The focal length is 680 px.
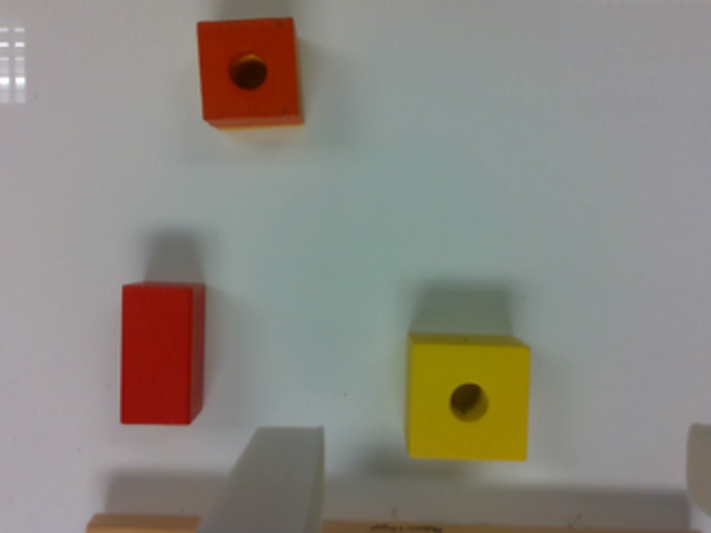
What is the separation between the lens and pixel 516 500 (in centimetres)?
30.7

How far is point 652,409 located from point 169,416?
8.20 inches

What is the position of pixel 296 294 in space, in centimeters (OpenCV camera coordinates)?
(-2.7, 1.3, 30.4)

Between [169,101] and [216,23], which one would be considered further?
[169,101]

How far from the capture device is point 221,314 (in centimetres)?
30.4

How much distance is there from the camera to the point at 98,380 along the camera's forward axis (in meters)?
0.305

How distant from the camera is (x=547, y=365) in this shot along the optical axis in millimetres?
304

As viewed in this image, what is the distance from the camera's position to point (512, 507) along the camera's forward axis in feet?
1.007

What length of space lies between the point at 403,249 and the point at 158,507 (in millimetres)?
159

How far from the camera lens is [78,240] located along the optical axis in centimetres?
30.4

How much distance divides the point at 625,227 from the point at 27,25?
0.279 meters

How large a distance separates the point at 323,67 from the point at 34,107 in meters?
0.129

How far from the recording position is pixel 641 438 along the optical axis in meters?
0.305

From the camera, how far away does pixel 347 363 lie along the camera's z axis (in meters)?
0.305

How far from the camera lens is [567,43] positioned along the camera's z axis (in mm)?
303

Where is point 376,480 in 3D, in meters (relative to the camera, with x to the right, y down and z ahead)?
(0.009, 0.097, 0.307)

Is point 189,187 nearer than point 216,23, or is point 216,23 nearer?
point 216,23

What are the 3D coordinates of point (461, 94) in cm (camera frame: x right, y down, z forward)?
(4.6, -7.6, 30.4)

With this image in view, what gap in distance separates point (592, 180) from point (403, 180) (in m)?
0.083

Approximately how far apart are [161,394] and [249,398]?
4.3 centimetres
